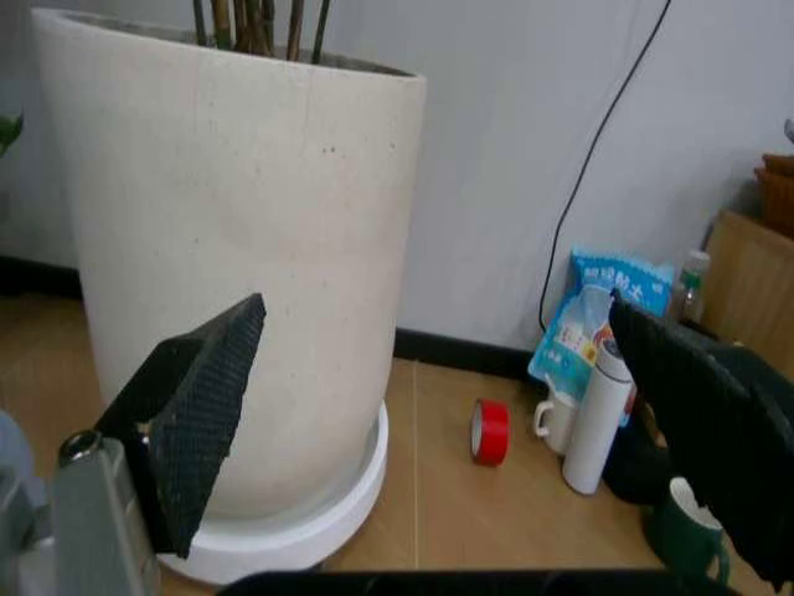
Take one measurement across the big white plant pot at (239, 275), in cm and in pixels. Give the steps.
Physical span ≈ 32.8 cm
Edge pixels: (78, 255), (397, 296)
Span in the image = √((397 − 78)² + (296 − 255)²) = 322 px
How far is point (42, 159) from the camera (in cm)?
87.3
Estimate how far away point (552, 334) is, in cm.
81.9
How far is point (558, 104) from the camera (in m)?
0.797
